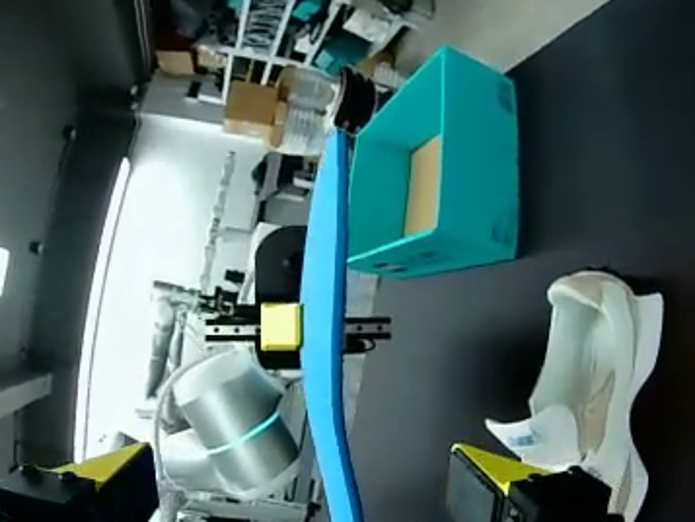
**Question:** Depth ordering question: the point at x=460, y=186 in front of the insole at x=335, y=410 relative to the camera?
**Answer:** No

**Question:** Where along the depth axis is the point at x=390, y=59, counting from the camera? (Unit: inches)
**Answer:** 138.7 in

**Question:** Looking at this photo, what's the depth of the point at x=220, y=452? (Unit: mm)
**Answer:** 407 mm

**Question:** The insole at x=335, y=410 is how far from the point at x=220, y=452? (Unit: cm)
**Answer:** 32.4 cm

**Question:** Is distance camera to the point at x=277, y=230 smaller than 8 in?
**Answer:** No

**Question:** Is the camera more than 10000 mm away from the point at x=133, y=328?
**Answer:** No

